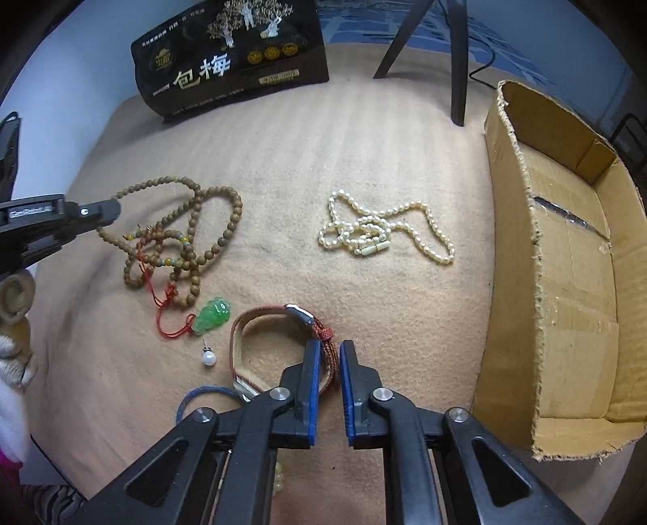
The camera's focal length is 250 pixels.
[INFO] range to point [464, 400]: 11.2 cm
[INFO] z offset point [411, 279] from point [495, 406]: 5.7 cm
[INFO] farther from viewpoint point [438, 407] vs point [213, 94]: Point [213, 94]
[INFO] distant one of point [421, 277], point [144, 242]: Point [144, 242]
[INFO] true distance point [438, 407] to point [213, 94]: 36.7 cm
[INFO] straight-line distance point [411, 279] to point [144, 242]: 21.3 cm
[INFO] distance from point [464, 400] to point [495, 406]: 3.3 cm
